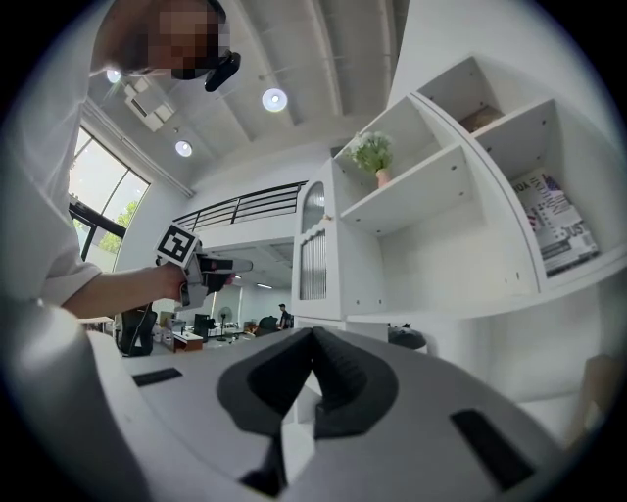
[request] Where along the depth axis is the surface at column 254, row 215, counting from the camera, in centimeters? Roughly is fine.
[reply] 291
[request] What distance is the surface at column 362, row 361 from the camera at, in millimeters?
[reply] 61
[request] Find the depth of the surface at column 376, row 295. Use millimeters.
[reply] 482
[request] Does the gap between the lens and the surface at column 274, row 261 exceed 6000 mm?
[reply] No
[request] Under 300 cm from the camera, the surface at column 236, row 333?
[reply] No
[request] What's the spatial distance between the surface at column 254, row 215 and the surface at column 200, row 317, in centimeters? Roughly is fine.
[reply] 449
